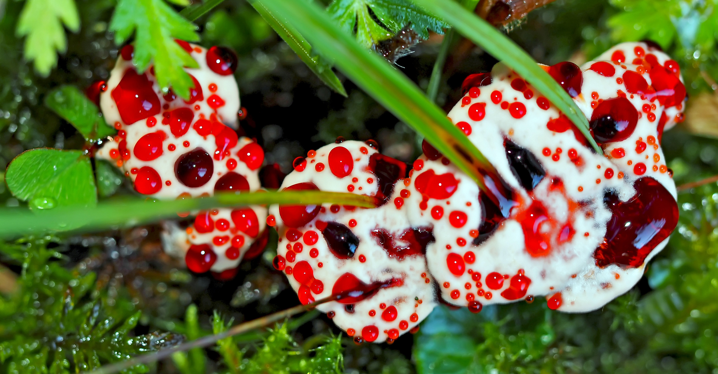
camera to the broad green leaf at column 52, row 178 distance pls
No need to be exact. Answer: 69 millimeters.
camera to the fungus cluster distance pls
No need to be exact. Answer: 61 millimeters.
In three-dimensional space, how far apart are the white fungal cap at column 187, row 153 and the broad green leaf at column 52, row 178? No need to be exact. Answer: 18 millimeters.
Estimate the distance from the camera to the red liquid droplet at column 637, row 224. No need to be exact. Answer: 61 millimeters.
Is the spot at column 570, row 168 or is the spot at column 303, row 104 the farther one from the camera? Answer: The spot at column 303, row 104.
